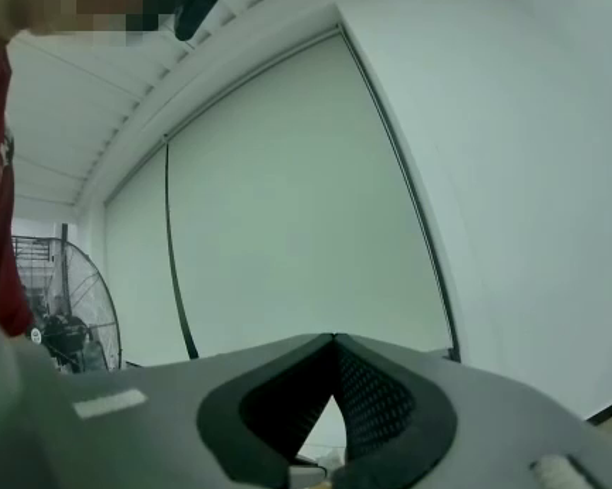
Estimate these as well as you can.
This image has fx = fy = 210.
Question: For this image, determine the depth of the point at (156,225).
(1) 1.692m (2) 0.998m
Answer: 1

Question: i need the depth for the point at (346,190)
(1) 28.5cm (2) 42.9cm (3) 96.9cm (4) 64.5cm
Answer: 3

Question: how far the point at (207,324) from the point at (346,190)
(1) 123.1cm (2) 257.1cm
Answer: 1

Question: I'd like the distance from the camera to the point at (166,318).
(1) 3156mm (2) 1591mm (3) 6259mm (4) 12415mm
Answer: 2

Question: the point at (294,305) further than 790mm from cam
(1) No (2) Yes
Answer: 2

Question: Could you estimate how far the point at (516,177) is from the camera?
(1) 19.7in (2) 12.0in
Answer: 1

